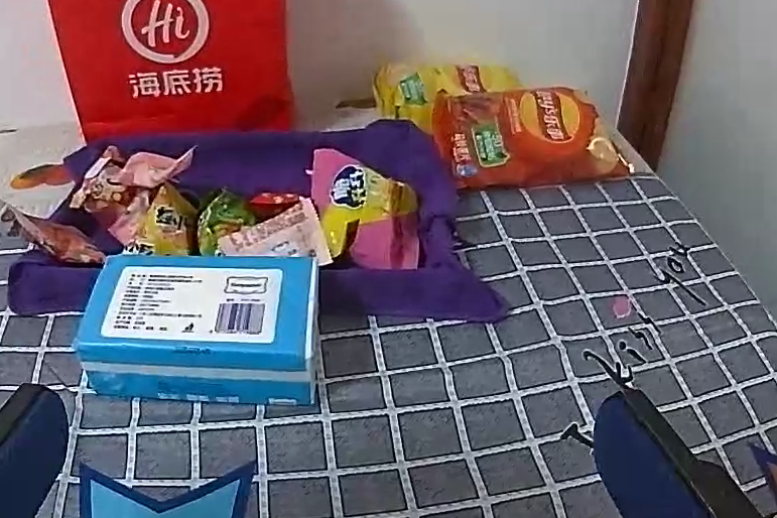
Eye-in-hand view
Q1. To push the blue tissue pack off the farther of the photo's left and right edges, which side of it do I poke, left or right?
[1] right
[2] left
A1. [2] left

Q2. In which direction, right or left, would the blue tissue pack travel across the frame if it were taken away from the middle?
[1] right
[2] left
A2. [2] left

